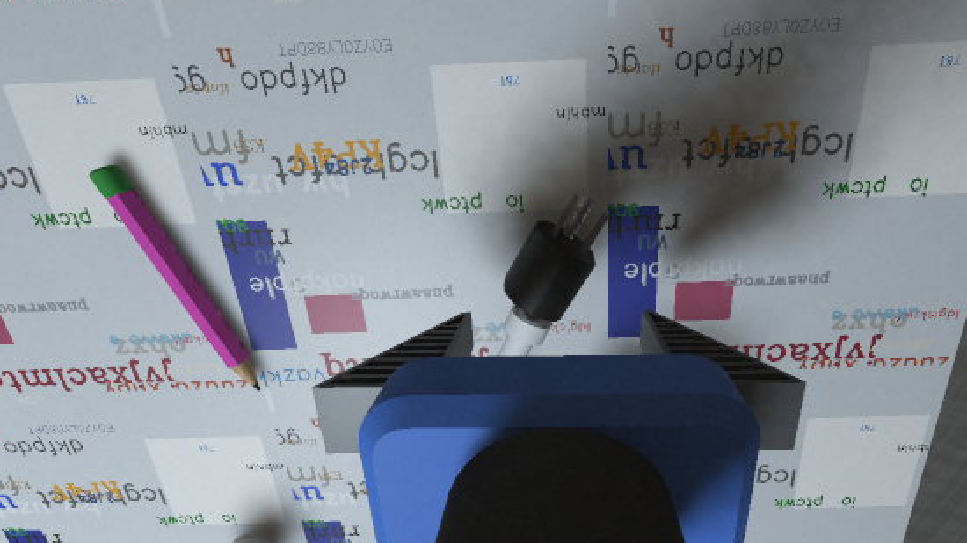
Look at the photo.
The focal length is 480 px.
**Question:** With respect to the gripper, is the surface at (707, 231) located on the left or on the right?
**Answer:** To reach the surface at (707, 231), the hand has to go right.

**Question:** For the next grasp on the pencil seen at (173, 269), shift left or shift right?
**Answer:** Horizontally, the pencil seen at (173, 269) is offset from the gripper to the left.

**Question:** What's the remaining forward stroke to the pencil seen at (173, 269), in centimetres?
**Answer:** The remaining forward travel before the fingers are even with the pencil seen at (173, 269) is 2.4 centimetres.

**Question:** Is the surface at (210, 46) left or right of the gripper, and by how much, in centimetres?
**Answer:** Taken left-right from the claw, the surface at (210, 46) is located 12.8 centimetres to the left.

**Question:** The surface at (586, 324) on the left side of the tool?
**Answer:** no

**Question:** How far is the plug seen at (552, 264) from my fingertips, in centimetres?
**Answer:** The separation between the fingertips and the plug seen at (552, 264) measures 2.6 centimetres.

